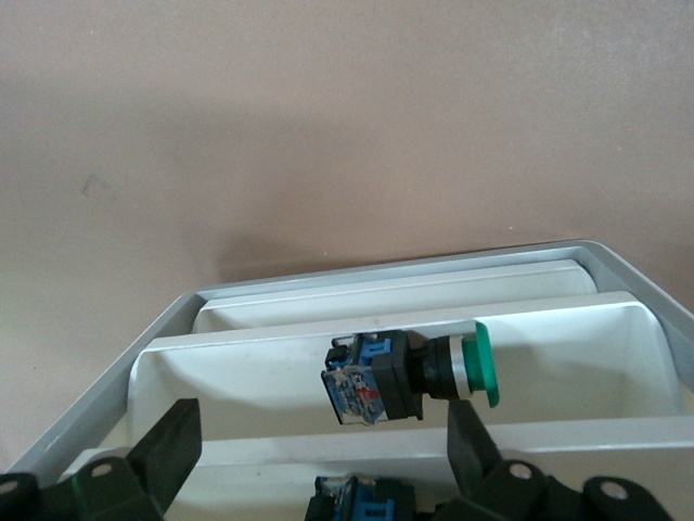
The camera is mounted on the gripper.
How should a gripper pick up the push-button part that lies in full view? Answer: Grip its black middle body gently
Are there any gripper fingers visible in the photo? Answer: Yes, black gripper fingers show along the bottom edge.
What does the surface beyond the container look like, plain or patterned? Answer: Mostly plain, with faint marks
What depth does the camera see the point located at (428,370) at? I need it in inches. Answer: 7.3 inches.
